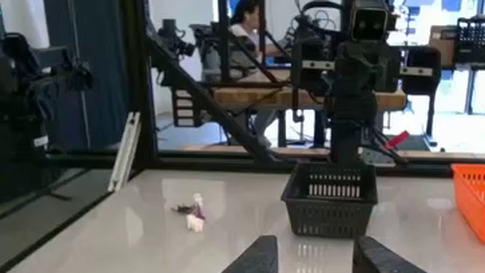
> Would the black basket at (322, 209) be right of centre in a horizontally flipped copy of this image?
no
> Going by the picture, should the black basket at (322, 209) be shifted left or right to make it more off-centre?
right
